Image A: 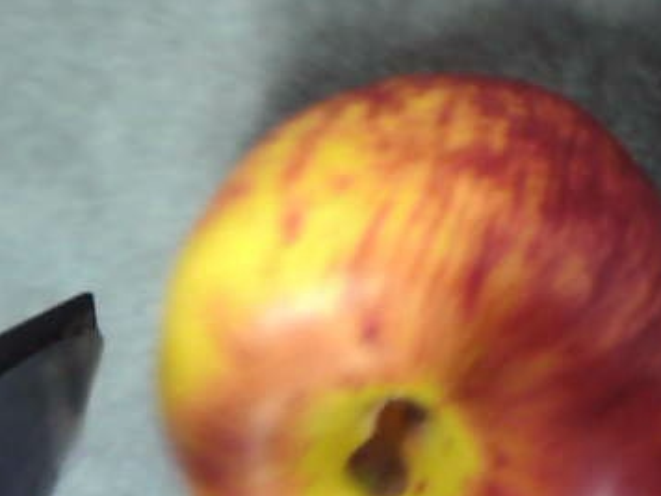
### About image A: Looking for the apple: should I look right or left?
Right

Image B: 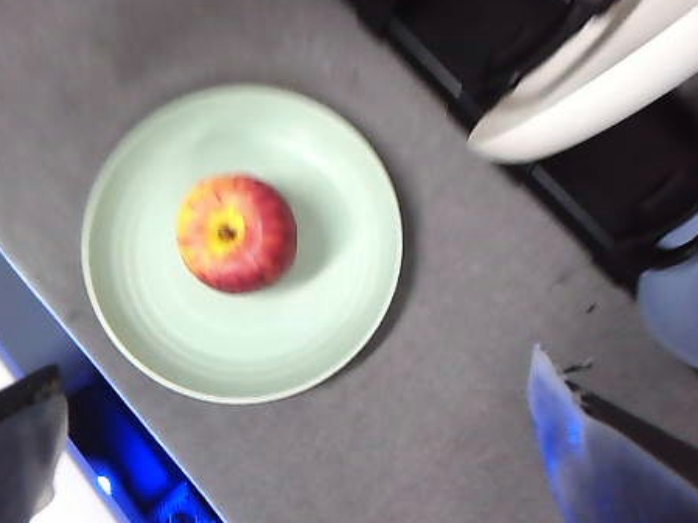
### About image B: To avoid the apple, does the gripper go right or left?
Right

